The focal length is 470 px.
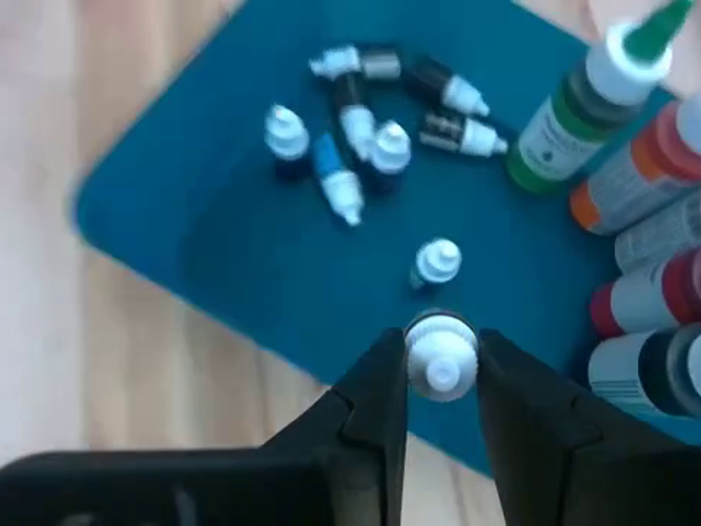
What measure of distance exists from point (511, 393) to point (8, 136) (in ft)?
0.906

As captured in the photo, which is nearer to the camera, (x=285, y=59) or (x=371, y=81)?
(x=285, y=59)

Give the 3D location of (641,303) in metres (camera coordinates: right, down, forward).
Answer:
(0.125, 0.017, 0.192)

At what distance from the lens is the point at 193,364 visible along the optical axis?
0.736ft

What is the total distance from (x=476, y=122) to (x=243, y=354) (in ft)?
0.541

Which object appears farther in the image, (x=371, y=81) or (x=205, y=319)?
(x=371, y=81)

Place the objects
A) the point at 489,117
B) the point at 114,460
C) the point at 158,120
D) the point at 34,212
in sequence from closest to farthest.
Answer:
the point at 114,460 → the point at 158,120 → the point at 34,212 → the point at 489,117

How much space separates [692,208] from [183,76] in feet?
0.704

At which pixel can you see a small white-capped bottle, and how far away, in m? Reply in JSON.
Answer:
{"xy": [440, 355], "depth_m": 0.096}

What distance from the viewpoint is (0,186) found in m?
0.244

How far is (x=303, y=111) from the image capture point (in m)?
0.259

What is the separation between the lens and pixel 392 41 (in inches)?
10.19

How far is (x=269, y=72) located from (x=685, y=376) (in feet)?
0.727

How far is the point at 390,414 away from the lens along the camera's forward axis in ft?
0.231

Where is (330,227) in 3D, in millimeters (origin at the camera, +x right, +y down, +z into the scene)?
(-9, -18, 244)

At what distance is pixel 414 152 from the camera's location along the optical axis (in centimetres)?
25.7

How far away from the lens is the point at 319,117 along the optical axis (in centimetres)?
25.9

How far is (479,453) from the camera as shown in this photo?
0.208 m
